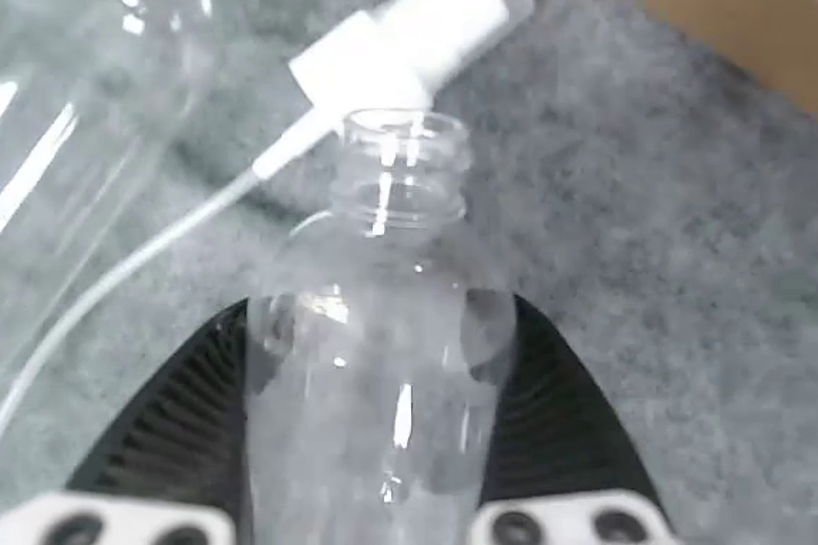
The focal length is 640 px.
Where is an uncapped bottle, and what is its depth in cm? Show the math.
Pixel: (393, 219)
Opposite edges: (248, 327), (514, 327)
Span in pixels = 514 − 248 = 266 px
Actual span ≈ 4.8 cm
Distance = focal length × actual span ÷ span in pixels = 640 × 4.8 ÷ 266 = 11.5 cm
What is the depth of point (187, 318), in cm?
14.0
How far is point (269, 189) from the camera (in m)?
0.13
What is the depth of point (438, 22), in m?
0.11
